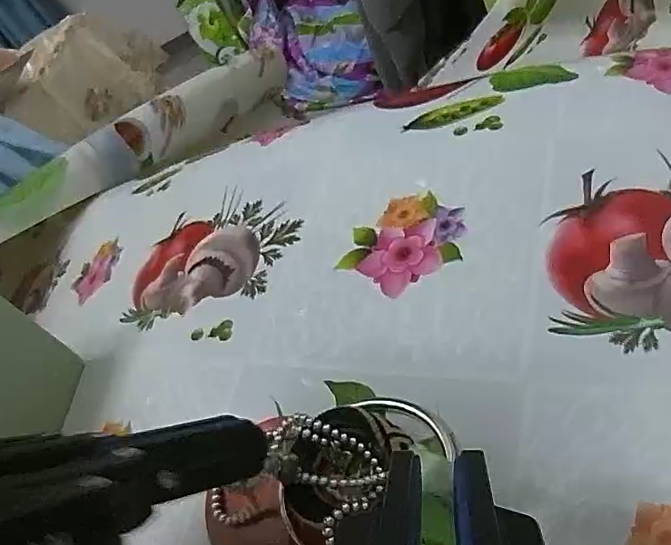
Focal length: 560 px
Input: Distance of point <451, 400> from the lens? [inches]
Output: 7.5 inches
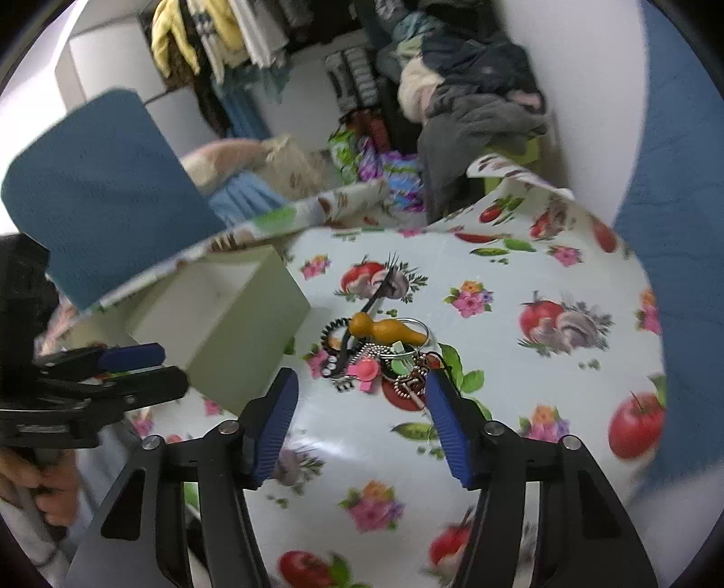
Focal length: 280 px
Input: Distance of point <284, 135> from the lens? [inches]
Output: 31.9 inches
